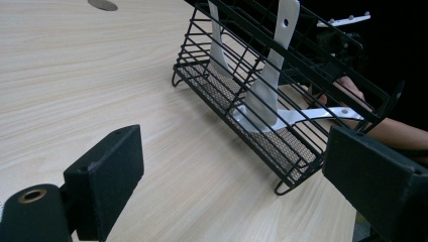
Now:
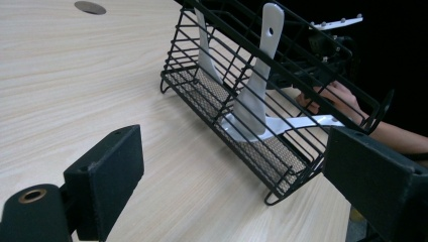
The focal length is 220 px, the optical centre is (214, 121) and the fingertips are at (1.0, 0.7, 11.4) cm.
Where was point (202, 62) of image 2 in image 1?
[215, 55]
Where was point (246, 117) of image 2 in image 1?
[259, 108]
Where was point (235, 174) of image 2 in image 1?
[246, 165]
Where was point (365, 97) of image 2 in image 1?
[376, 89]
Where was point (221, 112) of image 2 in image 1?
[234, 103]
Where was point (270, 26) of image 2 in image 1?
[285, 17]
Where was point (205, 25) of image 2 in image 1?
[218, 19]
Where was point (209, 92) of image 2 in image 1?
[222, 84]
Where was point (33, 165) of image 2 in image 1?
[55, 150]
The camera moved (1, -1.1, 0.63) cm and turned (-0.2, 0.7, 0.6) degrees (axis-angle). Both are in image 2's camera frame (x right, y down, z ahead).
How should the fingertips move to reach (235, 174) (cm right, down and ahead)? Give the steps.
Match in image 1: (246, 165)
Lens distortion: small, but the point shifts too little to triangulate reliably
Depth ≈ 24.7 cm
Right of the camera = (x - centre x) * depth / focal length = (235 - 214) * 24.7 / 220 = 2.4 cm
Down from the camera = (y - centre y) * depth / focal length = (174 - 121) * 24.7 / 220 = 6.0 cm
From the fingertips = (right, down, depth) - fingertips = (2.4, 6.0, 24.7) - (1.0, 0.7, 11.4) = (1.4, 5.3, 13.3) cm
If I closed now, would that point be between the fingertips? no
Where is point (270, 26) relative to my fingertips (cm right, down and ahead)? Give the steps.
Match in image 1: (285, 17)
Lens distortion: small
With the camera's turn undone = (285, 17) rotated by (0.2, -0.7, -0.6) degrees = (281, 16)
Parallax in x = 281 - 270 = 11 px
Pixels from centre = 281 - 214 = 67 px
Depth = (focal length * move right - pixels from centre * move ahead) / parallax = (220 * 1 - 67 * 0.63) / 11 = (220 - 42.21) / 11 = 177.79 / 11 = 16.2 cm
Right of the camera = (x - centre x) * depth / focal length = (270 - 214) * 16.2 / 220 = 4.1 cm
Down from the camera = (y - centre y) * depth / focal length = (26 - 121) * 16.2 / 220 = -7.0 cm
From the fingertips = (right, down, depth) - fingertips = (4.1, -7.0, 16.2) - (1.0, 0.7, 11.4) = (3.1, -7.7, 4.8) cm
If I closed now, would that point be between the fingertips? no
